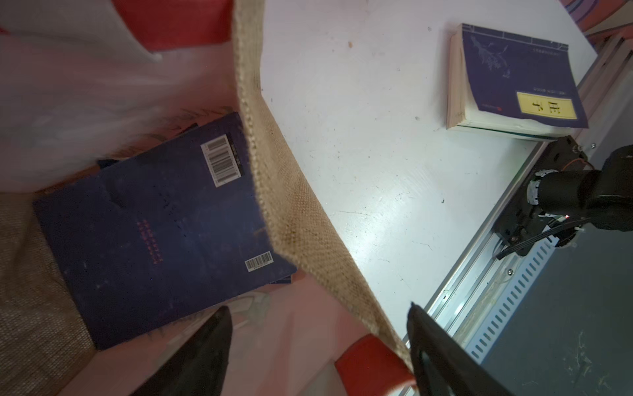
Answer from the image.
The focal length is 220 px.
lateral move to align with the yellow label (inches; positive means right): 13.2
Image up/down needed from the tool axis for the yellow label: up
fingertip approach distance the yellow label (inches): 10.5
